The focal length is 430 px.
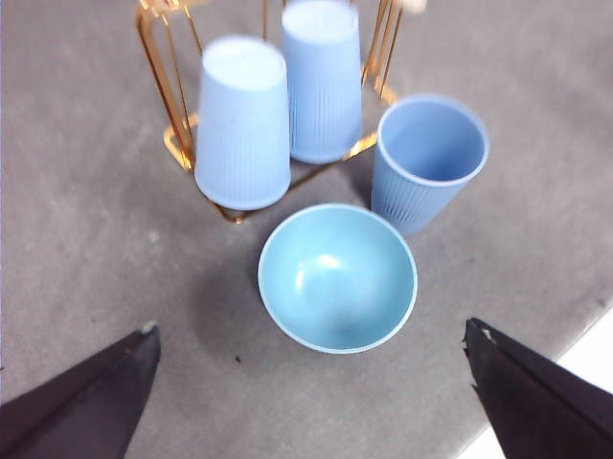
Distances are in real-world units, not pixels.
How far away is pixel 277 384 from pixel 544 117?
1.337 ft

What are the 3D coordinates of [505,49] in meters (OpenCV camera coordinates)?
(0.235, -0.223, 0.538)

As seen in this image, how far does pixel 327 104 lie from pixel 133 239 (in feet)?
0.70

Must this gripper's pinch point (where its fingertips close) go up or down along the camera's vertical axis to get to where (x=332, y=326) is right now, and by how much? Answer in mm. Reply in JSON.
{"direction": "down", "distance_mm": 51}

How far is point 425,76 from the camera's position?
51.1 cm

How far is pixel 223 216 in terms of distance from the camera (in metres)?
0.41

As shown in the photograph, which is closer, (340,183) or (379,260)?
(379,260)

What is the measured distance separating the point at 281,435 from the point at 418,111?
276 mm

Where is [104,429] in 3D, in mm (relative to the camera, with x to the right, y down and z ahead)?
(-46, 44, 96)

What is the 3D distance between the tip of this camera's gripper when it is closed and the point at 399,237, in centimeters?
23.6

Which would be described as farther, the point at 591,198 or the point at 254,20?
the point at 254,20

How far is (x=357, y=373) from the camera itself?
0.35 meters

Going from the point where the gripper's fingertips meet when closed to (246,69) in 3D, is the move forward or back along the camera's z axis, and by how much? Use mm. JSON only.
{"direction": "forward", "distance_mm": 172}

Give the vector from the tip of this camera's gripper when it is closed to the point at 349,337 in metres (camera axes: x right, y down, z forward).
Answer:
(0.027, 0.056, 0.223)

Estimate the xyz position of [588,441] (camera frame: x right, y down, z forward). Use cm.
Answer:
(4.7, 3.6, 7.4)

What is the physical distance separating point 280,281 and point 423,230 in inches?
6.04

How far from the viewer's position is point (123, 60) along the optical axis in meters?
0.50

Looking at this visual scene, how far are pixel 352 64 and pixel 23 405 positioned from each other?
1.027 feet

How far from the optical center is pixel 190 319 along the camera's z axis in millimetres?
366

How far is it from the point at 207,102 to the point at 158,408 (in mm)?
232

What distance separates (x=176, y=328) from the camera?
0.36m

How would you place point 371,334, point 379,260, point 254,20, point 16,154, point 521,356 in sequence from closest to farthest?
point 521,356 < point 371,334 < point 379,260 < point 16,154 < point 254,20

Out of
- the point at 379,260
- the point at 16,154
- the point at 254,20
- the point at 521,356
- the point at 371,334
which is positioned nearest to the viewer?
the point at 521,356

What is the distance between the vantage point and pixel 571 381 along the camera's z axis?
0.279 ft

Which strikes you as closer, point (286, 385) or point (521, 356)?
point (521, 356)

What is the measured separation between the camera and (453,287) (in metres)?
0.39

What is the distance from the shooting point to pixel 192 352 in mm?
354
